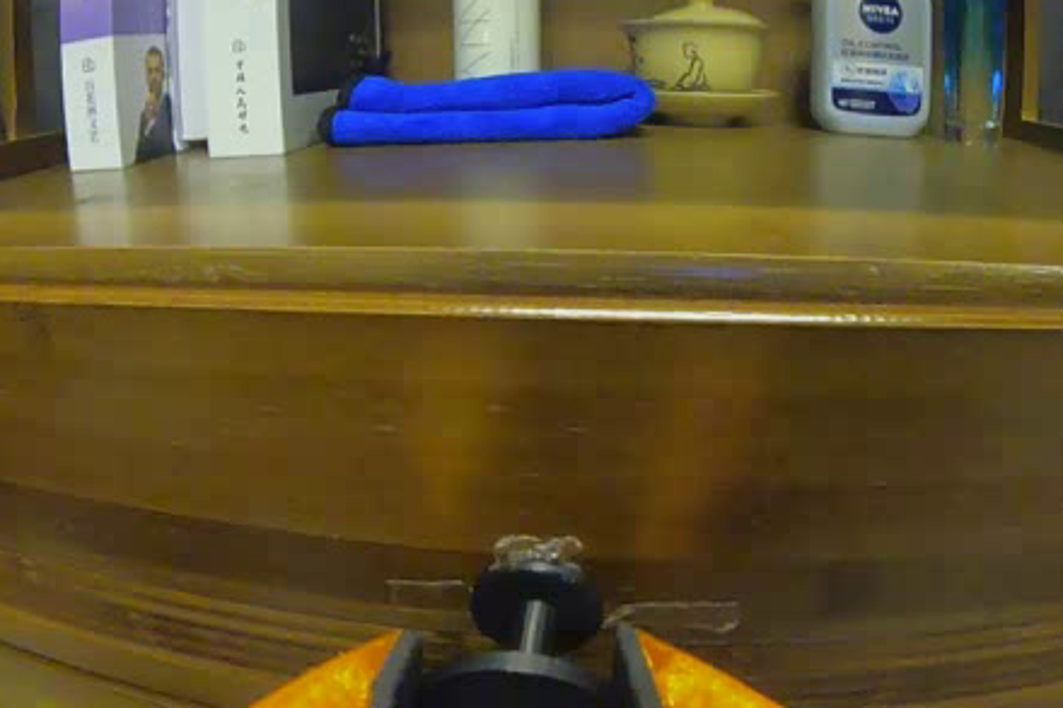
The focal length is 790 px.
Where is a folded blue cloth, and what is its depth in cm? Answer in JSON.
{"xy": [491, 107], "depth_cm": 31.5}
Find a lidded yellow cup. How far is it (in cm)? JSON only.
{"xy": [694, 49], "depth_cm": 35.8}
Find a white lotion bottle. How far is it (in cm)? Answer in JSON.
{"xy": [870, 32], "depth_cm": 34.5}
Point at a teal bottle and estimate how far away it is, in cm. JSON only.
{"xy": [972, 25], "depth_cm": 34.2}
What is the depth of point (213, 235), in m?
0.156
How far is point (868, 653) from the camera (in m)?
0.159
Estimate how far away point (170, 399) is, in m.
0.152
